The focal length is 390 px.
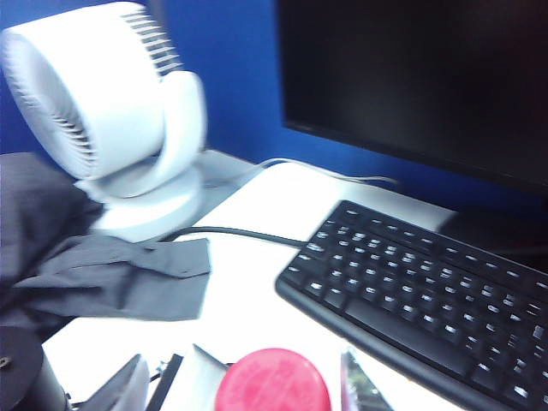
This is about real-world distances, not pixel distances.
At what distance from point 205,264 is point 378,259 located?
191 millimetres

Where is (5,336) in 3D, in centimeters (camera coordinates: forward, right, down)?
(19.4, -13.6, 6.6)

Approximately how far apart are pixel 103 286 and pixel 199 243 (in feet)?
0.38

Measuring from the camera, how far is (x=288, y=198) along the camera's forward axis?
0.55m

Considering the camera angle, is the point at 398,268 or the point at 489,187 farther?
the point at 489,187

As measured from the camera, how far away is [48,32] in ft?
1.39

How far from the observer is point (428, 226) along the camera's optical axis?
48.8cm

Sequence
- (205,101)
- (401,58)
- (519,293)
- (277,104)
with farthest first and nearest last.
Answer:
(205,101), (277,104), (519,293), (401,58)

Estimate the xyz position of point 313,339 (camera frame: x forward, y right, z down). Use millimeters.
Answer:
(370, 33, 128)

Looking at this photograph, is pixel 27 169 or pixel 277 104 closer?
pixel 27 169

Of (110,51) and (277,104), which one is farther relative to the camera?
(277,104)

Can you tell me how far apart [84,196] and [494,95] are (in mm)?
485

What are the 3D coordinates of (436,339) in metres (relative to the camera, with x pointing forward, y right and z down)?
(0.339, 0.136, 0.117)

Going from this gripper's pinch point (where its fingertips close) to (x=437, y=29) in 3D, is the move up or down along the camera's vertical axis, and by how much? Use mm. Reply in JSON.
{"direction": "up", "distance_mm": 166}

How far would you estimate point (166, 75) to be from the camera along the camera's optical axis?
1.611ft

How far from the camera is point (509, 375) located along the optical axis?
30.9cm

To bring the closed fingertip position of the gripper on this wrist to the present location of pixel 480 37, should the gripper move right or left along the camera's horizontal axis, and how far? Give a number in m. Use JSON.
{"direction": "right", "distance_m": 0.151}

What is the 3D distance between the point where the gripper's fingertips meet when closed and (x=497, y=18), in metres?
0.28

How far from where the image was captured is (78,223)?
1.669 ft

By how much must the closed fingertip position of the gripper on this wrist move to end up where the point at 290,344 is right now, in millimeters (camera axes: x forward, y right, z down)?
(270, 20, 94)

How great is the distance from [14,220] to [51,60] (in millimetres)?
170

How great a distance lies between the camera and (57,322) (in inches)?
15.91

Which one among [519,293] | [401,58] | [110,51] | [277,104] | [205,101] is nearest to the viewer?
[401,58]

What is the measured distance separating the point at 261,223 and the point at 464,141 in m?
0.27

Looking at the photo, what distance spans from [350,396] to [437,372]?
0.28 m

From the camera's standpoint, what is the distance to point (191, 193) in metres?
0.58

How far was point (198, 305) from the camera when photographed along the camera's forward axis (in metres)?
0.40
